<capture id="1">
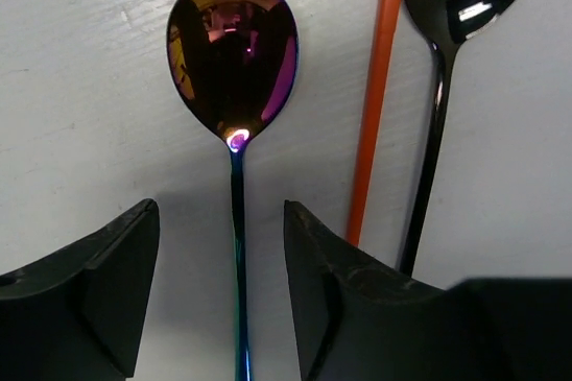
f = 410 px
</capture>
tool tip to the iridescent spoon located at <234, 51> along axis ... 1.9 centimetres
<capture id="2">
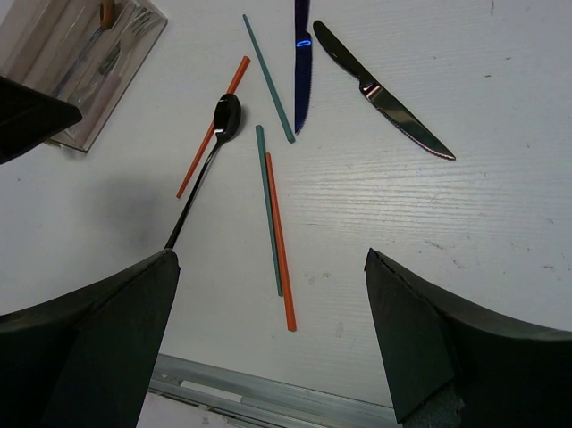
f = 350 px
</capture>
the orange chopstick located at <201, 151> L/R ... left
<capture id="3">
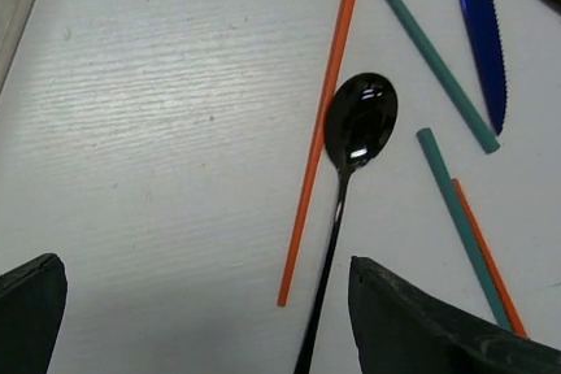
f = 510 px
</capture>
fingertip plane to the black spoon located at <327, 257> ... 8.3 centimetres
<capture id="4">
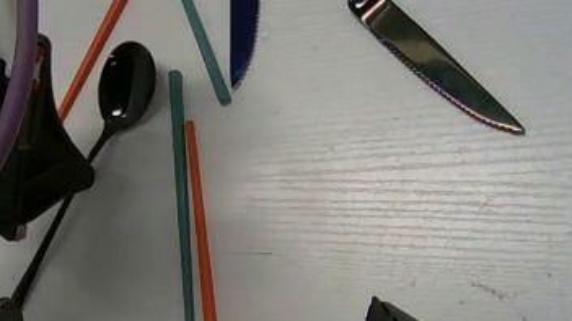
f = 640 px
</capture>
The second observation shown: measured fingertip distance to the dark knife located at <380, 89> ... 25.7 centimetres
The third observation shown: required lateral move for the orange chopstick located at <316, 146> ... right
